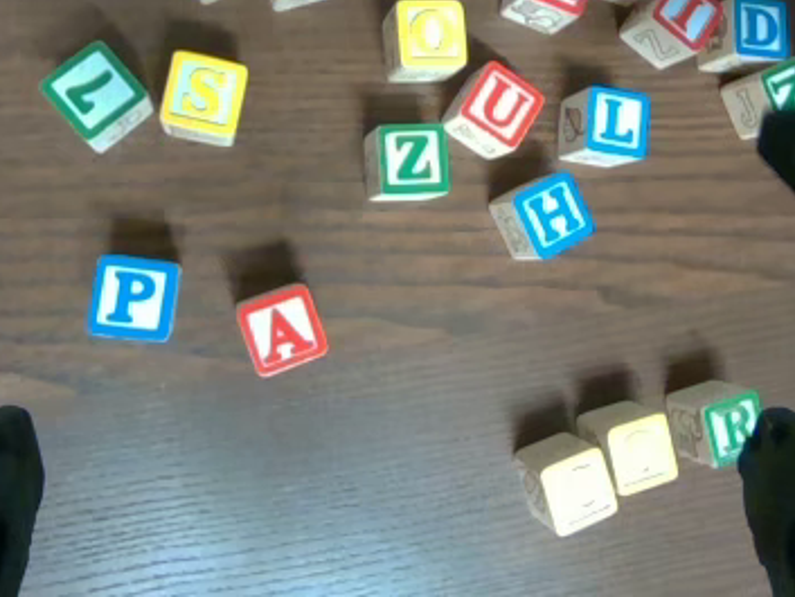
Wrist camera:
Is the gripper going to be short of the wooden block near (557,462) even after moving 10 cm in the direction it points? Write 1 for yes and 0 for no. 1
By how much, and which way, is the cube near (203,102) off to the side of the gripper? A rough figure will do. 7 cm to the left
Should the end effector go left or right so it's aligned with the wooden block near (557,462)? right
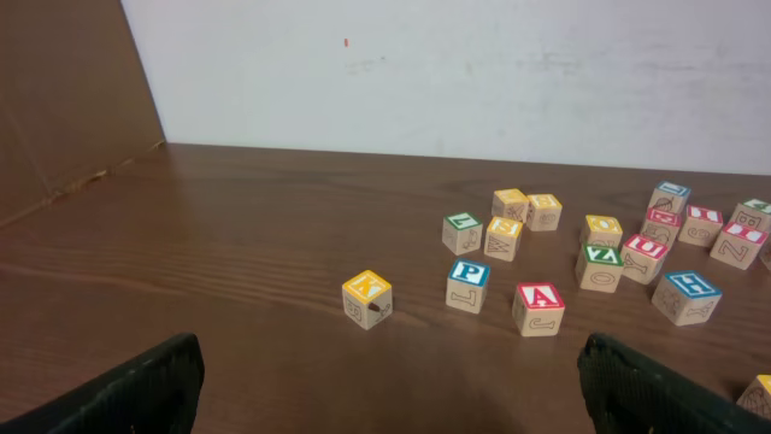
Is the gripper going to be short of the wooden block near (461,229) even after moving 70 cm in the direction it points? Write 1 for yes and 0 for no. 0
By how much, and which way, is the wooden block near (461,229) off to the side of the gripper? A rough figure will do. 7 cm to the right
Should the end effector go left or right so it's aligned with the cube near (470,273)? right
